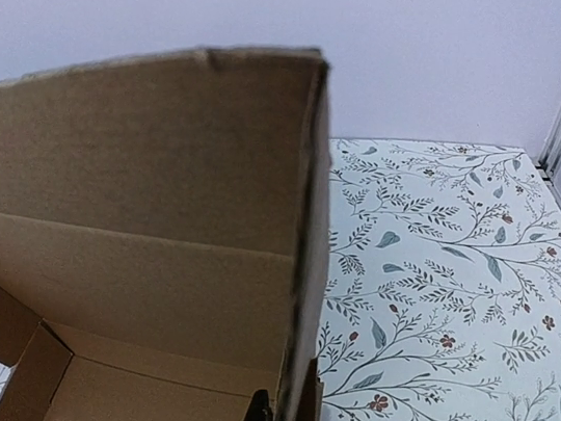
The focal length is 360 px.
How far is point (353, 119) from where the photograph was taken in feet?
1.655

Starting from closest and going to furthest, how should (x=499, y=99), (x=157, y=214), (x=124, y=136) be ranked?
(x=124, y=136)
(x=157, y=214)
(x=499, y=99)

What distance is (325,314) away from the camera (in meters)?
0.328

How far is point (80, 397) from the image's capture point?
0.852 feet

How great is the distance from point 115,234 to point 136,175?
0.039 metres

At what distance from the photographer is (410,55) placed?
42.4 centimetres

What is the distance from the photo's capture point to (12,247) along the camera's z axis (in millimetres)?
141

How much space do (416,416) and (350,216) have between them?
236mm

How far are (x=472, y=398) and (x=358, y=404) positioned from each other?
0.105 meters

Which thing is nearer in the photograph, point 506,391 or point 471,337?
point 506,391

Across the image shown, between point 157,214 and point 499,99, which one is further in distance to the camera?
point 499,99

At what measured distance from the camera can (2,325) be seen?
0.708ft

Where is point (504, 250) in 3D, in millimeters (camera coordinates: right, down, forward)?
(265, 45, 361)

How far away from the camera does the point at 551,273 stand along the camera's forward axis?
33.0 centimetres

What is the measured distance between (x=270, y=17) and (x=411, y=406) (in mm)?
456

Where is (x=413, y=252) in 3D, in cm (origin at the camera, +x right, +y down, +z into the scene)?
(14.8, 4.5, 37.2)

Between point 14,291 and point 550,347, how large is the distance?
489 mm

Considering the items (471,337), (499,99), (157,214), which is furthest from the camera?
(499,99)

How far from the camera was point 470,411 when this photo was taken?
0.245 meters

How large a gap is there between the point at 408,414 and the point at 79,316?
27.7 centimetres

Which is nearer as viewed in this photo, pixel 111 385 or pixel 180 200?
pixel 180 200

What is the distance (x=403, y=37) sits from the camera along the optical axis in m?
0.407

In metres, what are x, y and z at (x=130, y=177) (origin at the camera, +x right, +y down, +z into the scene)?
(-0.037, -0.008, 0.082)
